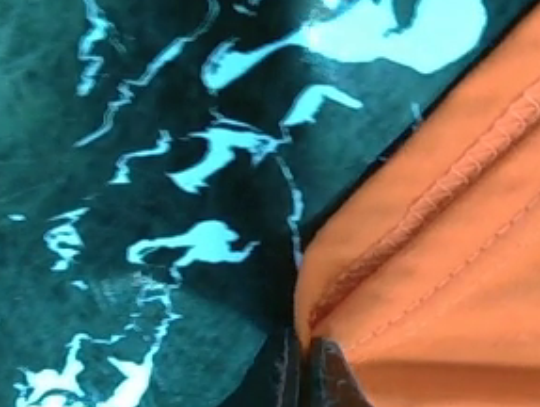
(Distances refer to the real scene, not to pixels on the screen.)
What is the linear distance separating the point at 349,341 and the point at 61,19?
81 millimetres

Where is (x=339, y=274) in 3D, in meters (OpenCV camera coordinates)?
(0.014, 0.014, 0.147)

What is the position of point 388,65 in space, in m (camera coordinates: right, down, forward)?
(0.021, -0.024, 0.131)

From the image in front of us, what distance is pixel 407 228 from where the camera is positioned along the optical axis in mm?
142

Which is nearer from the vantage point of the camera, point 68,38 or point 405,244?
point 68,38

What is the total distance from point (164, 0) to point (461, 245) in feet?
0.23

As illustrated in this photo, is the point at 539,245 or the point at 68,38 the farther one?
the point at 539,245

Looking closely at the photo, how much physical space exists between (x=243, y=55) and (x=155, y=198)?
31 millimetres

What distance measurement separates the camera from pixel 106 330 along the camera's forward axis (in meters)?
0.15

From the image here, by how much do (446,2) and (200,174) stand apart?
5.3cm

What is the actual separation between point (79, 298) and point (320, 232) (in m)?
0.05

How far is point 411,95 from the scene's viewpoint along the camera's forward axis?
0.438 feet

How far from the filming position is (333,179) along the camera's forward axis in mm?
139

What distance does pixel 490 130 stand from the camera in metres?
0.14

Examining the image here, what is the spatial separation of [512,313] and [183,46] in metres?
0.09

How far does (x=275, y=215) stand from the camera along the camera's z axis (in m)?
0.14

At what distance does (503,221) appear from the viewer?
0.465 ft

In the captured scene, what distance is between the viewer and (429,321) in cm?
15.0

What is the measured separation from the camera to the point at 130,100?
128mm

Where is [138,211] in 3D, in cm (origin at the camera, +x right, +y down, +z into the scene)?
(-2.4, 0.2, 13.8)
